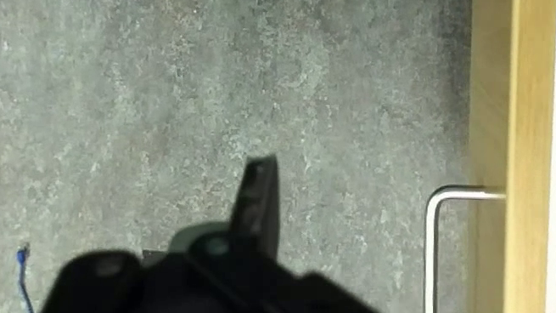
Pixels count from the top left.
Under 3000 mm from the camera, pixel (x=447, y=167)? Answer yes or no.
Yes.
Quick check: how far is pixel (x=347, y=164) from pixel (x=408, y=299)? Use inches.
10.9 in.
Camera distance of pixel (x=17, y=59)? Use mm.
1221 mm.
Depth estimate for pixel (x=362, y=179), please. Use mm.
1134 mm.
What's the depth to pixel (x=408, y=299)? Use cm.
116.8 cm.
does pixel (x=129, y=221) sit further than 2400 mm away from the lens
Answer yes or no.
No.
